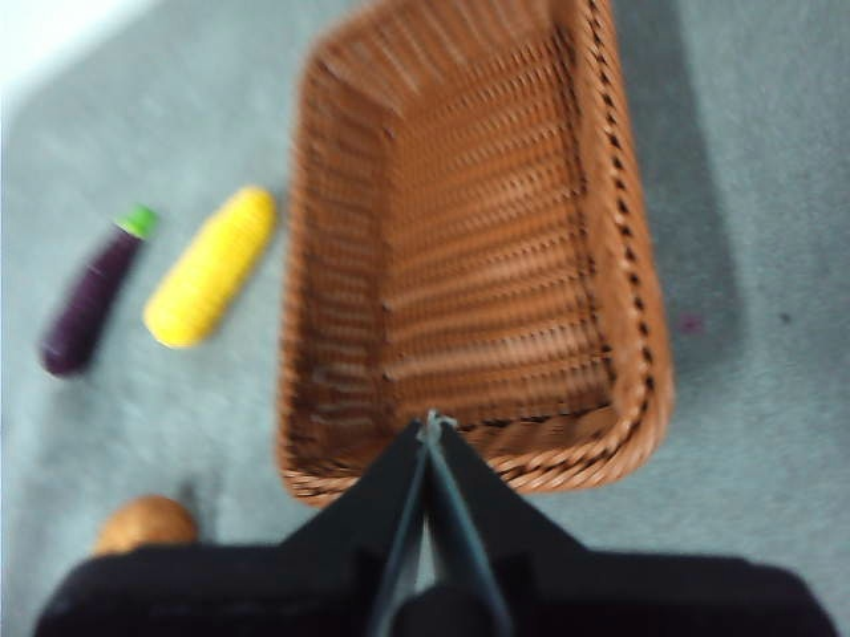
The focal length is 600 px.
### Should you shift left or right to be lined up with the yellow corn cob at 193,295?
left

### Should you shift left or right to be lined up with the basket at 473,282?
right

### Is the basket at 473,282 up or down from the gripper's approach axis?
down

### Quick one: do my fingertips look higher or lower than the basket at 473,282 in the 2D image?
lower

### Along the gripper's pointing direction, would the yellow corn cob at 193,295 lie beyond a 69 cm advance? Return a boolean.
false

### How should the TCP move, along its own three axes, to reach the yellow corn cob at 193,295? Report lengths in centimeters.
left: 17.5 cm / down: 7.0 cm / forward: 30.7 cm

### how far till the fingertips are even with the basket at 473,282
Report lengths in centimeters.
approx. 20.4 cm

